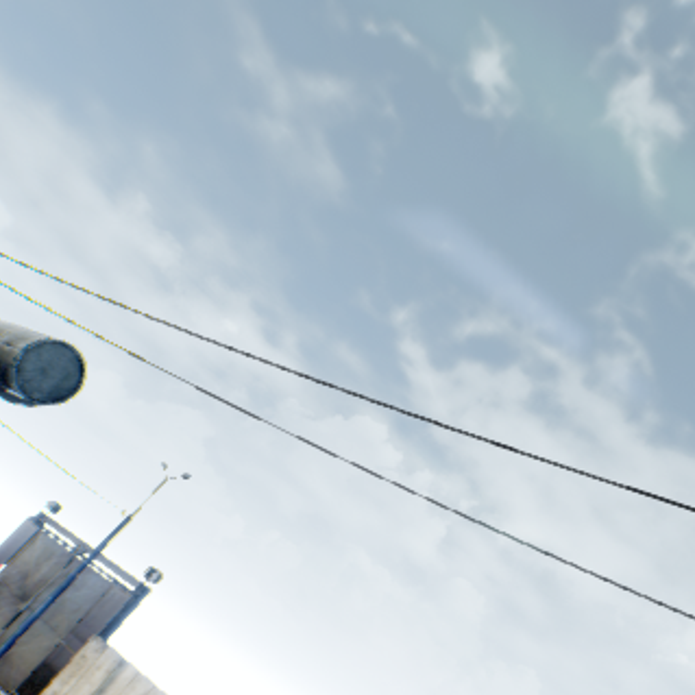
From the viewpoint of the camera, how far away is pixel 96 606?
3174cm

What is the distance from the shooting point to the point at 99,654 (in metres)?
29.4

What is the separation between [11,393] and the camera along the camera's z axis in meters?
9.43

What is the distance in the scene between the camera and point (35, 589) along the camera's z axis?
114ft

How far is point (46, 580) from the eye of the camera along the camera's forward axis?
3500 cm

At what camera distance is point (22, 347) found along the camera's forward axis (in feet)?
29.4

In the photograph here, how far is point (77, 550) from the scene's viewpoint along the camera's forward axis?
116ft

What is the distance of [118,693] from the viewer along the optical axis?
89.6ft
